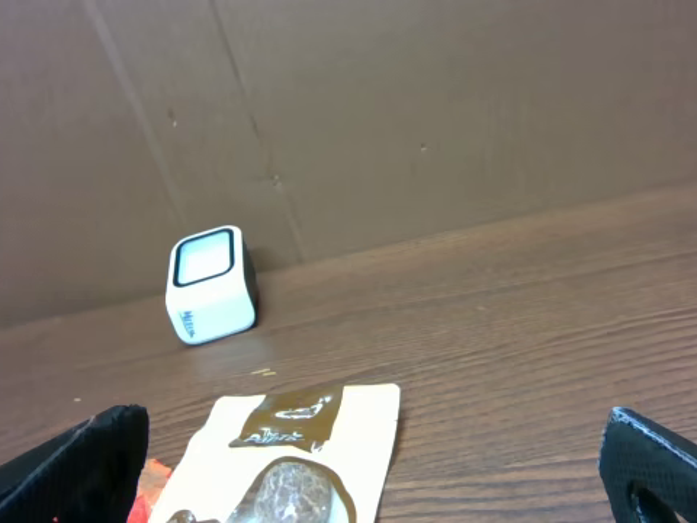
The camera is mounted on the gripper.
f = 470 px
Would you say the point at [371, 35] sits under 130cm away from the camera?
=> yes
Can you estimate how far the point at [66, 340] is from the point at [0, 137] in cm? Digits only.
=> 28.1
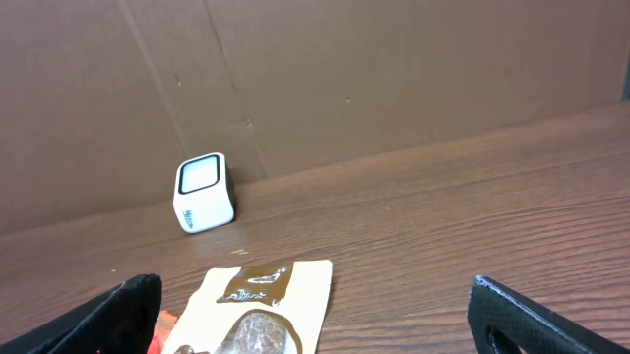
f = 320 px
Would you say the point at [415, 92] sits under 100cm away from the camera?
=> yes
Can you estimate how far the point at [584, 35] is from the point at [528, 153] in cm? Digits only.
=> 23.2
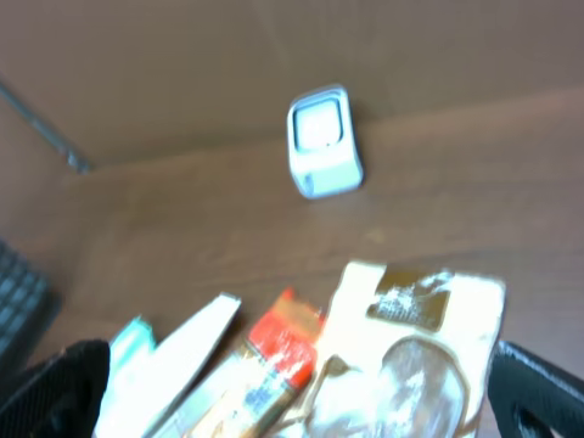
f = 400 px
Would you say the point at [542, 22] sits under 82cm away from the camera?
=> yes
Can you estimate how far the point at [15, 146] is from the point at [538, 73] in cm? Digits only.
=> 111.2
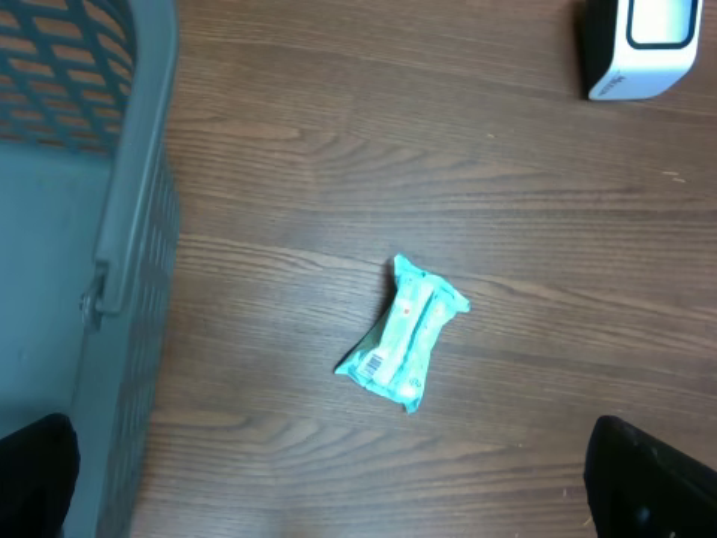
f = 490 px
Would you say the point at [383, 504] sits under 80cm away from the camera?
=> yes
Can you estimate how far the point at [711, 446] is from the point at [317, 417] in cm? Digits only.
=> 40.7
